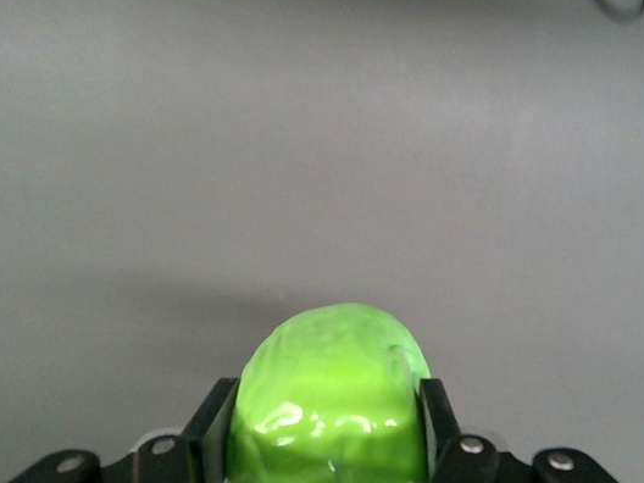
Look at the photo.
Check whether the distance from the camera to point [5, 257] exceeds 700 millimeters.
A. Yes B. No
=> B
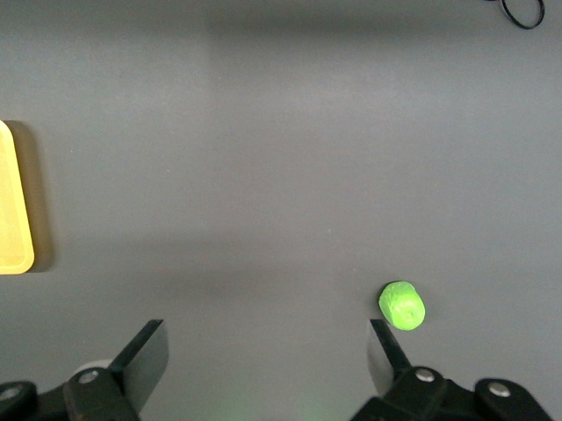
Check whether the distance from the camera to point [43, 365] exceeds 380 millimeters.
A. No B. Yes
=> B
